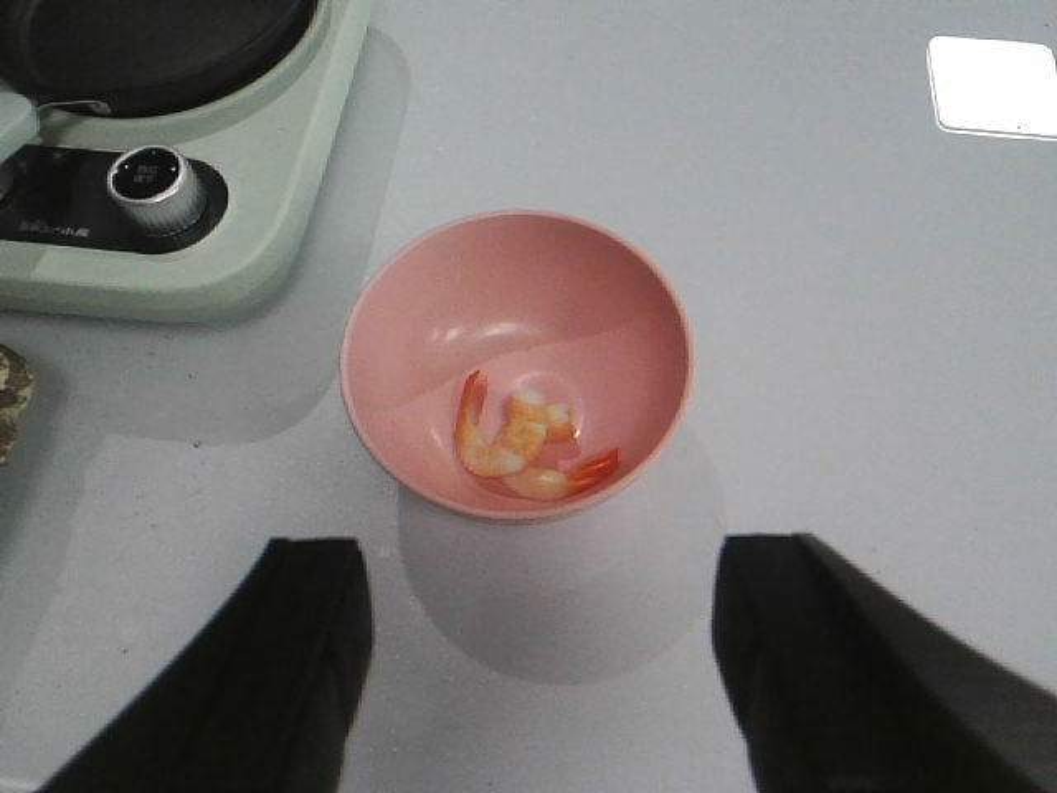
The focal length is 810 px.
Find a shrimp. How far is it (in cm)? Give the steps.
Position in the image: (537, 483)
Opposite edges: (513, 490), (614, 467)
Size in pixels = √((614 − 513)² + (490 − 467)²) = 104 px
Physical size ≈ 4.1 cm
Depth = focal length × physical size ÷ size in pixels = 810 × 4.1 ÷ 104 = 31.9 cm
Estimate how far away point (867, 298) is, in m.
0.385
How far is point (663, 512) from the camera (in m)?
0.339
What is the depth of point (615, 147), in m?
0.433
